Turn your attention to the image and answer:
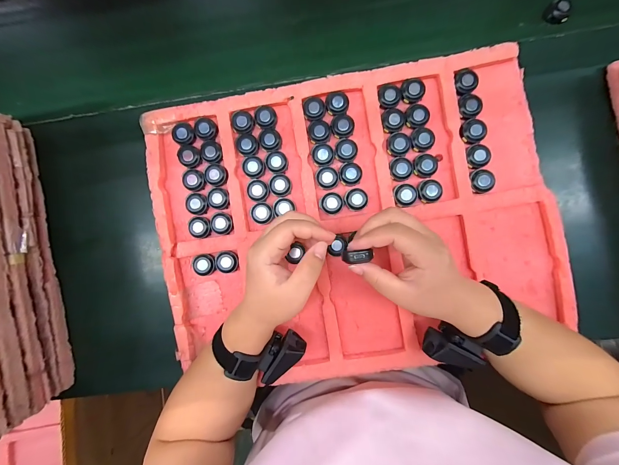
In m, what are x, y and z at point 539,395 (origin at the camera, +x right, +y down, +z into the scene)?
(0.257, 0.181, 0.292)

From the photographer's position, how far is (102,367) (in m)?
0.417

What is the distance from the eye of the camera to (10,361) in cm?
29.6

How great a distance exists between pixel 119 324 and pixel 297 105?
1.482ft

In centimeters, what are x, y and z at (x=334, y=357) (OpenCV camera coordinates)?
(3.2, 16.2, 33.9)

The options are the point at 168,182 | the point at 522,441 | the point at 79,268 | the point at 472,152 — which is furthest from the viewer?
the point at 79,268

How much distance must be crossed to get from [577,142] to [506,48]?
172 mm

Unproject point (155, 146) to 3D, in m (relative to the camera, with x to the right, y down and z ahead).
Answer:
(-0.207, -0.116, 0.353)

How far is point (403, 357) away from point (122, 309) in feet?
1.484

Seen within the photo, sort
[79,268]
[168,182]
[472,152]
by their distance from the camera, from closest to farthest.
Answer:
1. [472,152]
2. [168,182]
3. [79,268]

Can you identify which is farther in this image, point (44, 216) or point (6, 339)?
point (44, 216)

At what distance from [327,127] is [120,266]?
41.2 cm

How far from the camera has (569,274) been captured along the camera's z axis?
1.039 feet

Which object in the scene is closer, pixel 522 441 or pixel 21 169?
pixel 522 441

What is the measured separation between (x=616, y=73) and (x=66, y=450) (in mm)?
961

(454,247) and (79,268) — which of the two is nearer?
(454,247)

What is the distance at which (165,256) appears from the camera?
34.5 cm

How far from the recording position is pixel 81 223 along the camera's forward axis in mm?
408

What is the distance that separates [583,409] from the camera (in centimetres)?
27.5

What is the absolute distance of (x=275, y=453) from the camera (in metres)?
0.236

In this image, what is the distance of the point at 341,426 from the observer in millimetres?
258

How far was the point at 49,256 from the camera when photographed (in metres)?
0.375

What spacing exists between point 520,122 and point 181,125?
0.444 meters
